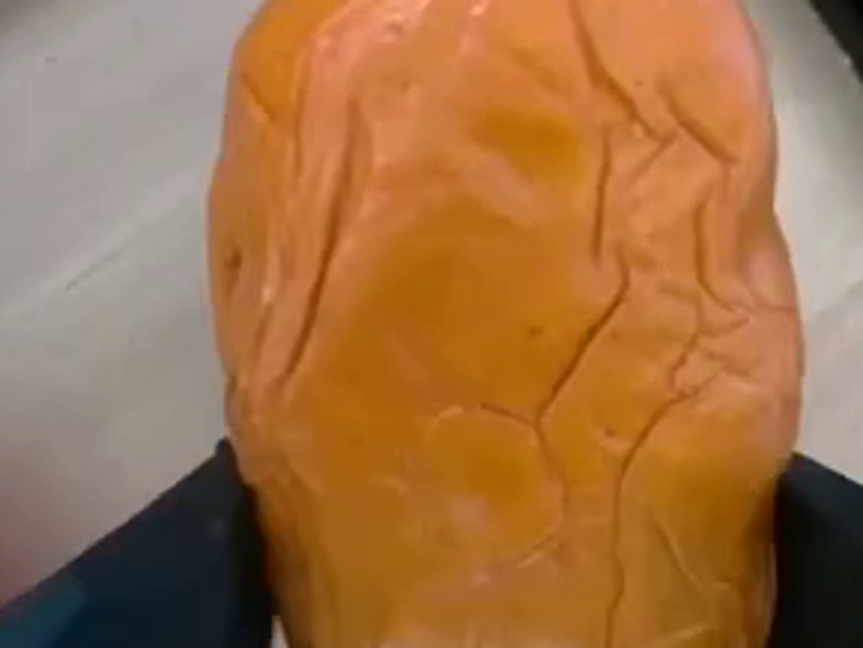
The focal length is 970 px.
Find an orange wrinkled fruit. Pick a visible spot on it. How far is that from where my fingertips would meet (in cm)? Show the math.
Where the fingertips would meet: pixel (508, 479), depth ≈ 10.9 cm
Orange wrinkled fruit: pixel (503, 291), depth ≈ 7.8 cm
Forward = object depth - fingertip depth = 7.8 - 10.9 = -3.1 cm
Right of the fingertips ≈ -0.3 cm
Down from the fingertips ≈ -2.0 cm
Distance = √(forward² + right² + down²) = √((-3.1)² + (-0.3)² + (-2.0)²) = 3.7 cm
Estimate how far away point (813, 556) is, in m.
0.083
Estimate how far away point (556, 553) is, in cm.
8.2
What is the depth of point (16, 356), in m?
0.121
